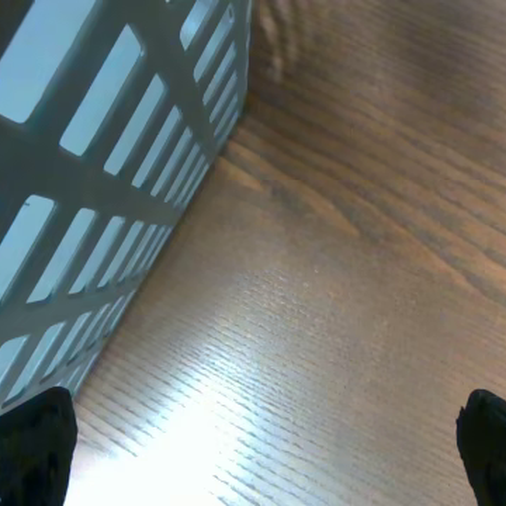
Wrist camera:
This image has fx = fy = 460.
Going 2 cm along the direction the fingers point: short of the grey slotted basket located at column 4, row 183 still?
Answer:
No.
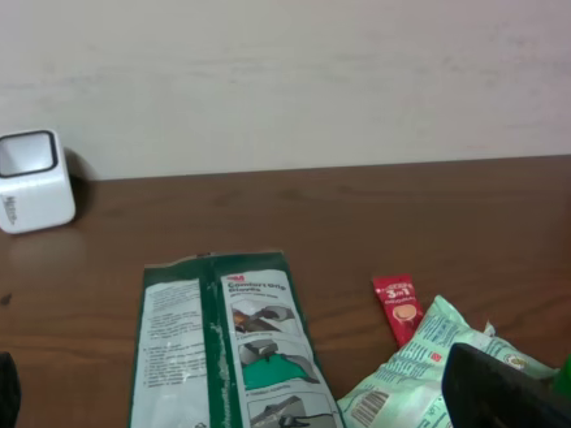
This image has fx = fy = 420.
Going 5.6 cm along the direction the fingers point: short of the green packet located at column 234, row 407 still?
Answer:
Yes.
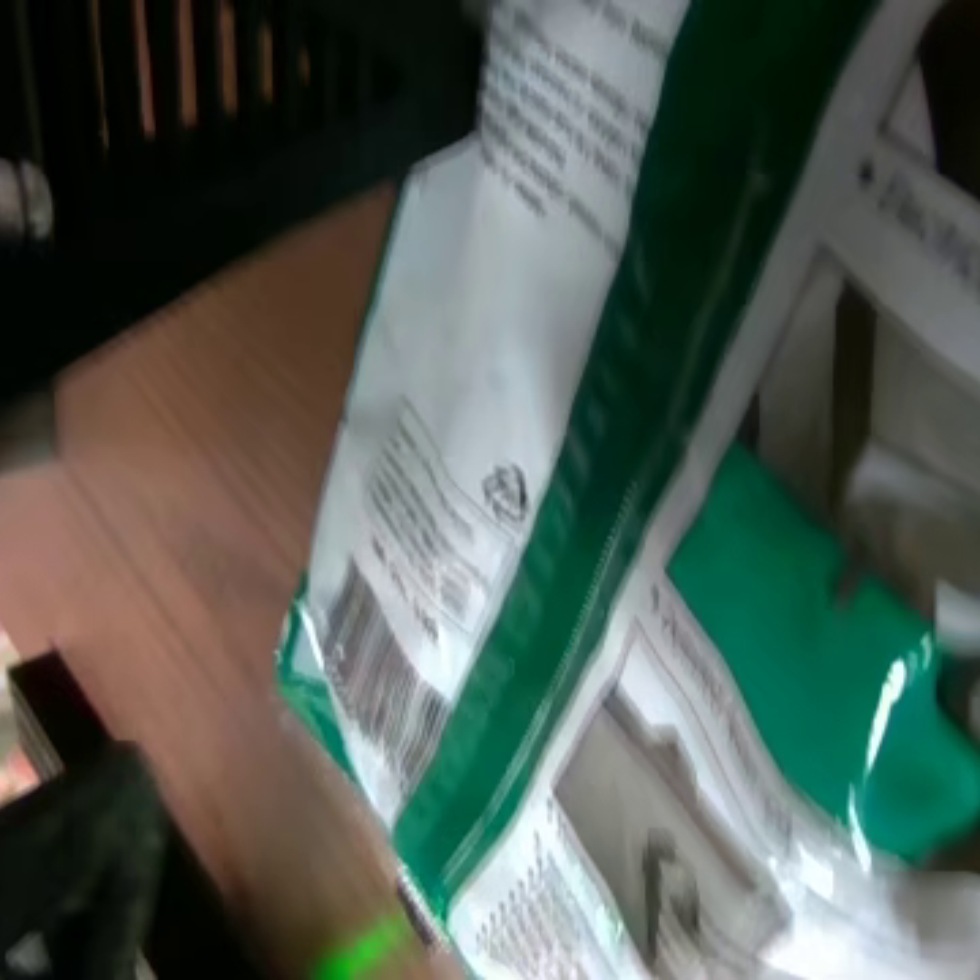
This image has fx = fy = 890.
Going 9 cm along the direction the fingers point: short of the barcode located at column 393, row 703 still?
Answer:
No.
